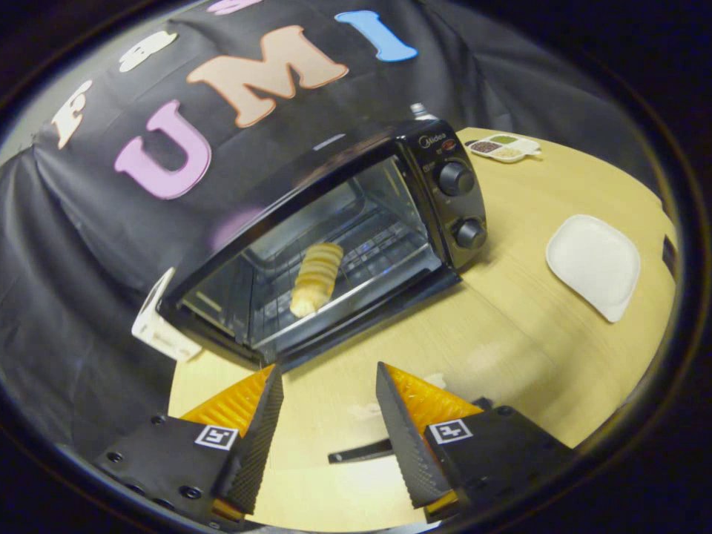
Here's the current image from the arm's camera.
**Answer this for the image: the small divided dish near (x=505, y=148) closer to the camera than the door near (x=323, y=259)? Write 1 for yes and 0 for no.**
0

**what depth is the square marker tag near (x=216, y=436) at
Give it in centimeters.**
approx. 5.1 centimeters

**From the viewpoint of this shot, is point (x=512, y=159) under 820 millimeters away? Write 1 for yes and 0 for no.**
1

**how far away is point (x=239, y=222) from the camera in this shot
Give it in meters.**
approx. 0.186 meters

